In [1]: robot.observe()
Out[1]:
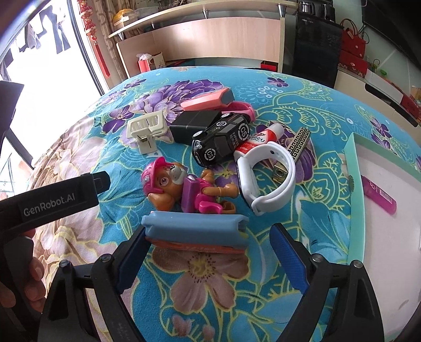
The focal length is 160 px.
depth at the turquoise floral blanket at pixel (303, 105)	21 cm
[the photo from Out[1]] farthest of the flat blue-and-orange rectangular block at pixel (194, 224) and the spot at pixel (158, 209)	The spot at pixel (158, 209)
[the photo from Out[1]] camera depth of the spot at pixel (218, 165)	16 cm
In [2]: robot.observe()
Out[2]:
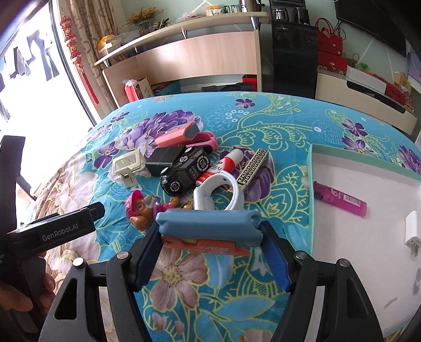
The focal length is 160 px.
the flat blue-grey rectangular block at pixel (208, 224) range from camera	9 cm
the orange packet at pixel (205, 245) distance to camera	9 cm
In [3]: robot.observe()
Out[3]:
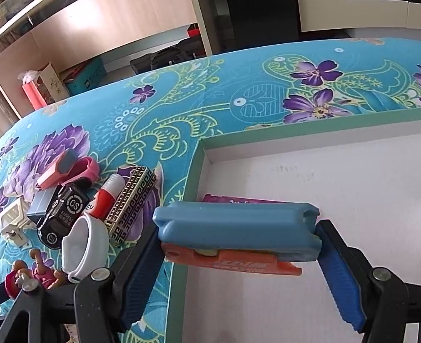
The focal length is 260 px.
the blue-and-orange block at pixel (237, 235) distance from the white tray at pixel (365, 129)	17 cm
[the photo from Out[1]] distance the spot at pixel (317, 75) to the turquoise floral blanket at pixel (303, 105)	103 cm
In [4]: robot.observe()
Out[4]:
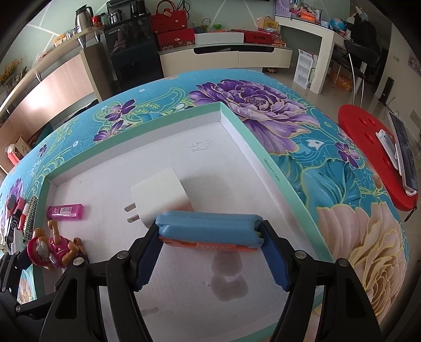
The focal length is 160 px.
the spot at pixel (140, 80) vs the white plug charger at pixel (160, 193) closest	The white plug charger at pixel (160, 193)
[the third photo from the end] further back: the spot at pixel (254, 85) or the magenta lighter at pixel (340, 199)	The spot at pixel (254, 85)
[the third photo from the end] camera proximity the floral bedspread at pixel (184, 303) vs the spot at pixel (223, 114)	The floral bedspread at pixel (184, 303)
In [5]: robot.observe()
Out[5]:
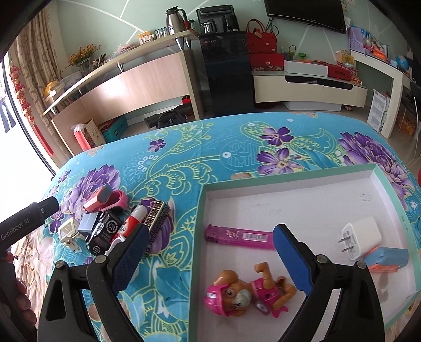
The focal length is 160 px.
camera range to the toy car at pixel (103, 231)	18 cm
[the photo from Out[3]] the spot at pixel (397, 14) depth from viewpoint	88 cm
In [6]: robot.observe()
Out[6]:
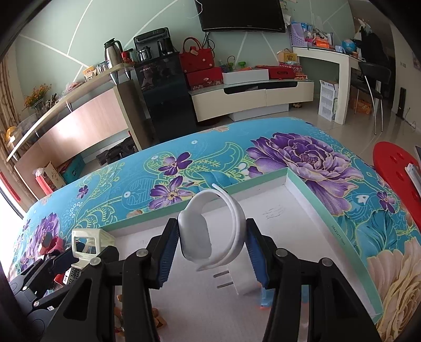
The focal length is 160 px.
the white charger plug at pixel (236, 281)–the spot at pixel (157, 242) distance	8 cm
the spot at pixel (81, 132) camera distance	107 cm
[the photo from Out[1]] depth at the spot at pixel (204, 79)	29 cm
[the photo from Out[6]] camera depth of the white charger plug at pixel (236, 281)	12 cm
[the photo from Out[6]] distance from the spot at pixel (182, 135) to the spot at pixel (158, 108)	29 cm
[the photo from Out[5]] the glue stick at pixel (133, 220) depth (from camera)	20 cm
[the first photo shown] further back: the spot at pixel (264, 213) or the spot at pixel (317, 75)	The spot at pixel (317, 75)
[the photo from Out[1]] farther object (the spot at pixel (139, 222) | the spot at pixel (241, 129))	The spot at pixel (241, 129)
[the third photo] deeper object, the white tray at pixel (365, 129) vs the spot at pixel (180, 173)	The spot at pixel (180, 173)
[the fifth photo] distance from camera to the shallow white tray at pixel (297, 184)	19 cm
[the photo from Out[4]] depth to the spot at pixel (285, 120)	20 cm
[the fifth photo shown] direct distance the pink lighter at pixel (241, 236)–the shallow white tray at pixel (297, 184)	10 cm
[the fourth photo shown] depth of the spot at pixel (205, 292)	10 cm
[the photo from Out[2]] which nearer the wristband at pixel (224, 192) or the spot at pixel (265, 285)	The spot at pixel (265, 285)
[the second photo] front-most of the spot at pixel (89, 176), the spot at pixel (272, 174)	The spot at pixel (272, 174)
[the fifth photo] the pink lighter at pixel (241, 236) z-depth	16 cm
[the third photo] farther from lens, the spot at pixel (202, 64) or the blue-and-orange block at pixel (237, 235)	The spot at pixel (202, 64)
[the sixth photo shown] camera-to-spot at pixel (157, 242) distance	8 cm
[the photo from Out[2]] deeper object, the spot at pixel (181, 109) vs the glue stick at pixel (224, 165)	The spot at pixel (181, 109)
